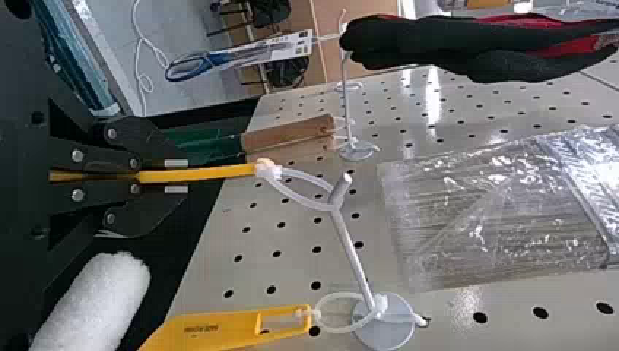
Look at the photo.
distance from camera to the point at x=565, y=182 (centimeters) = 10.4
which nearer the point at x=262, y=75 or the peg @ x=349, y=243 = peg @ x=349, y=243
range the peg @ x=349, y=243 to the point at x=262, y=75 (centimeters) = 243.7
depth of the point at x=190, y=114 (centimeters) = 52.7
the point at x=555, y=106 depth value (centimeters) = 31.2
